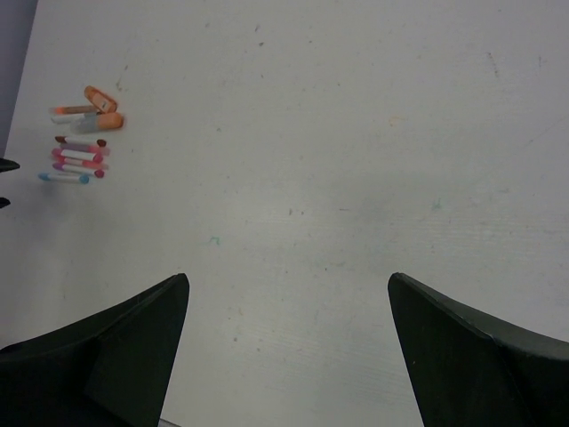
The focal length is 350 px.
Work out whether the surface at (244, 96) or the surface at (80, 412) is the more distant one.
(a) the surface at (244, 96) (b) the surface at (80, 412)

(a) the surface at (244, 96)

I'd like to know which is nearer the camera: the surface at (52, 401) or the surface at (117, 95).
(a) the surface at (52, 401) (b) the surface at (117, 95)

(a) the surface at (52, 401)

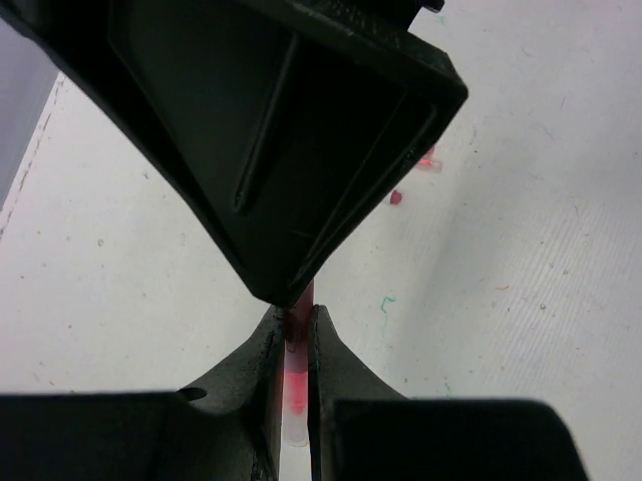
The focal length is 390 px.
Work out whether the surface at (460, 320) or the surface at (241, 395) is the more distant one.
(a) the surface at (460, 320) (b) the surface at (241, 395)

(a) the surface at (460, 320)

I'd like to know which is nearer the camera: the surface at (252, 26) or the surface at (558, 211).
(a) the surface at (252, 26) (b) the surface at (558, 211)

(a) the surface at (252, 26)

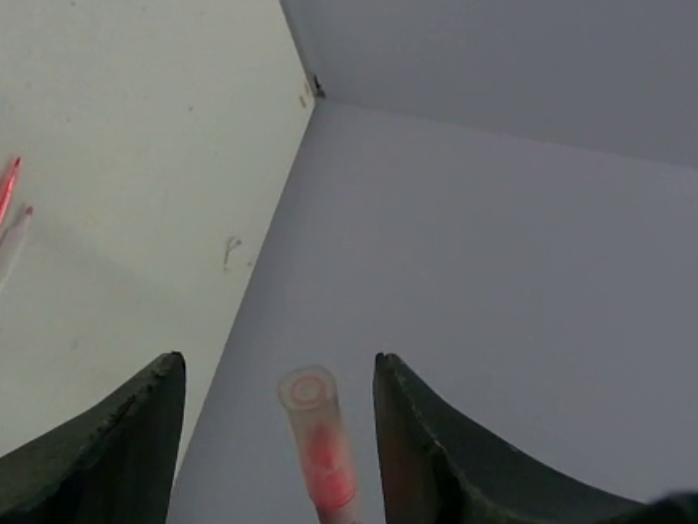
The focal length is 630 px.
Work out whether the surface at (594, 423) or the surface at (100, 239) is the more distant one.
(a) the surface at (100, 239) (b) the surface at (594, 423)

(b) the surface at (594, 423)

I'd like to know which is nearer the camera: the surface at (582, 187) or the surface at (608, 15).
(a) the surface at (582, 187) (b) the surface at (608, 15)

(b) the surface at (608, 15)

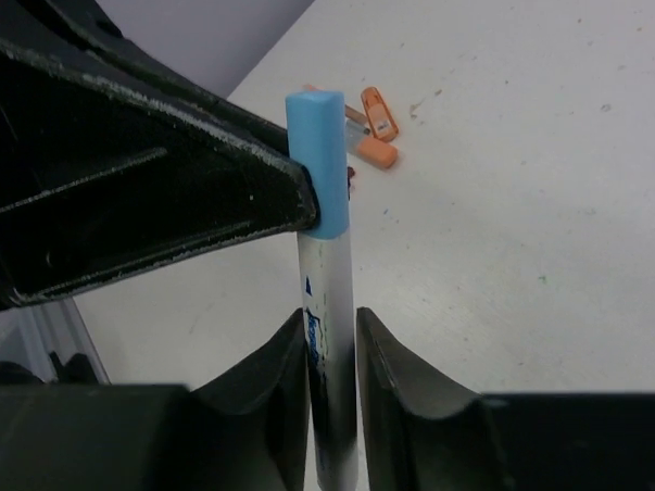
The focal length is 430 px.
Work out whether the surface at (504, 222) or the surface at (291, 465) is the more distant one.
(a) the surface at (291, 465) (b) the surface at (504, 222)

(b) the surface at (504, 222)

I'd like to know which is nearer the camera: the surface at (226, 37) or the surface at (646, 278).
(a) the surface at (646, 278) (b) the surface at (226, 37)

(a) the surface at (646, 278)

